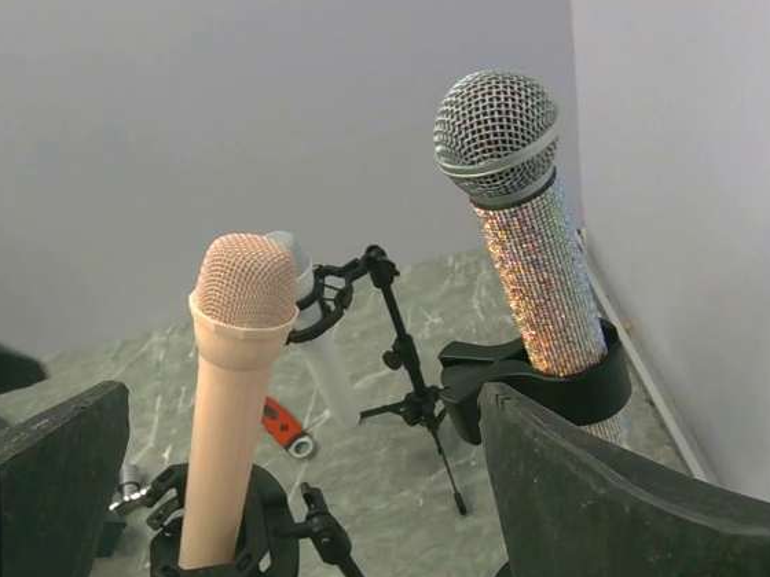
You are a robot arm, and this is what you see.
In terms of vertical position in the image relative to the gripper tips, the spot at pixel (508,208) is further up.
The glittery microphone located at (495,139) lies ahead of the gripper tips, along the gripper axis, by 4.8 in.
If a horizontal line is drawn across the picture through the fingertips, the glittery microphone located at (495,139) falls above it.
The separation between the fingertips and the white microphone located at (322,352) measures 15.8 in.
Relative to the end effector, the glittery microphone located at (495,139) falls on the right.
